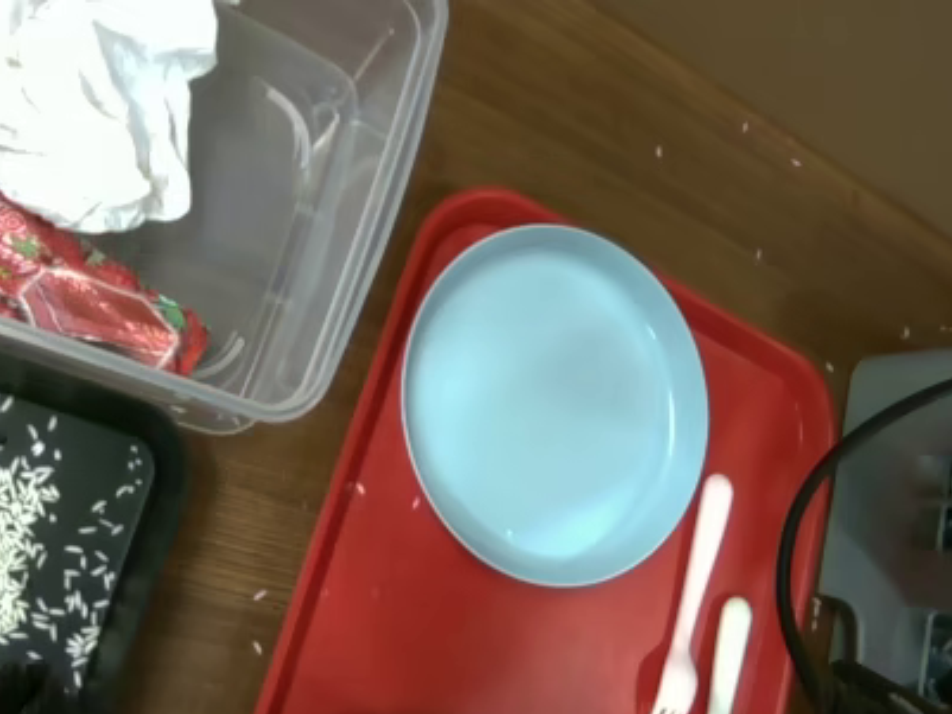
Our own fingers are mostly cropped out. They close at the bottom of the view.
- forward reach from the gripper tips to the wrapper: 23.1 cm
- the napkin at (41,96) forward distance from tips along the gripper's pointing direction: 23.7 cm
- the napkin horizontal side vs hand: left
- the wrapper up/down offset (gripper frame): 0.3 cm up
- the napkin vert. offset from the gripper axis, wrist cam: 5.9 cm up
